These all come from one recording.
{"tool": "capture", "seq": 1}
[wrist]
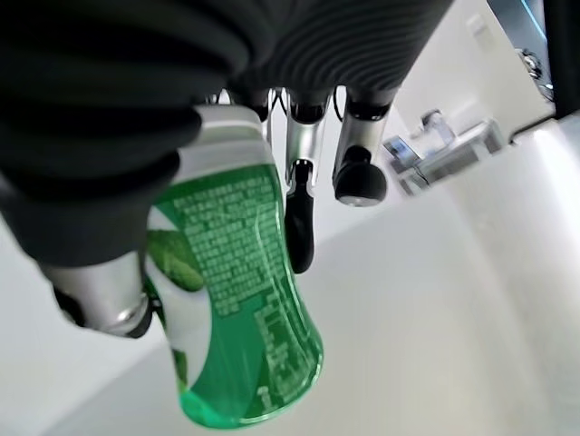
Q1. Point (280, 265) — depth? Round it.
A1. About 0.10m

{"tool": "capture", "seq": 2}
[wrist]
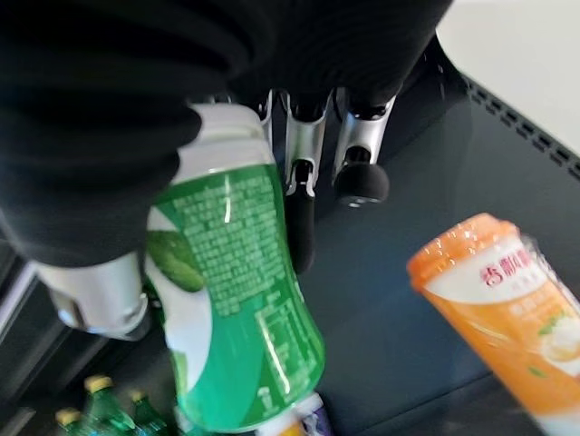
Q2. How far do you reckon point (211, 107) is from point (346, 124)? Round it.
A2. About 0.07m

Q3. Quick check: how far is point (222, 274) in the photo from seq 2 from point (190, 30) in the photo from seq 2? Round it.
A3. About 0.06m

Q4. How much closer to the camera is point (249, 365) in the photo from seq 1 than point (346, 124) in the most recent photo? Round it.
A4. 0.03m

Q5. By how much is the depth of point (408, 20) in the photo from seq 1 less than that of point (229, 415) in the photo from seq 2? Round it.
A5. 0.03m

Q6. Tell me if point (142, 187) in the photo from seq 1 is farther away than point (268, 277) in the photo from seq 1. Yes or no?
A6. No

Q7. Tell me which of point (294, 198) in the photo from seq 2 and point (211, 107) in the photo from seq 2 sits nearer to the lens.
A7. Point (211, 107) in the photo from seq 2

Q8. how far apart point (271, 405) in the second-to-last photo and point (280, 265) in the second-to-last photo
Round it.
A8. About 0.05m

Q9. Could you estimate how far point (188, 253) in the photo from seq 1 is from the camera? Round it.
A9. About 0.09m

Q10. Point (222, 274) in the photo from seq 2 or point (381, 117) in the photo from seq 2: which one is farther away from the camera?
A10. Point (381, 117) in the photo from seq 2

